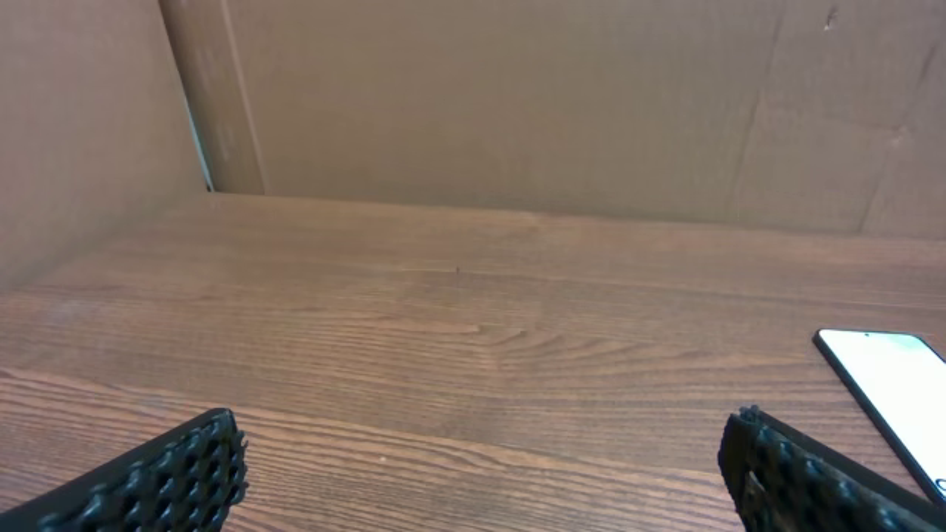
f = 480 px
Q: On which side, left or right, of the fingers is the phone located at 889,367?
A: right
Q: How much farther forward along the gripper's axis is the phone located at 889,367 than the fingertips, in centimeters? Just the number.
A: 20.2
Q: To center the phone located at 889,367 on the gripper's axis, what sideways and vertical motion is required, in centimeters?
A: right: 29.5, down: 14.0
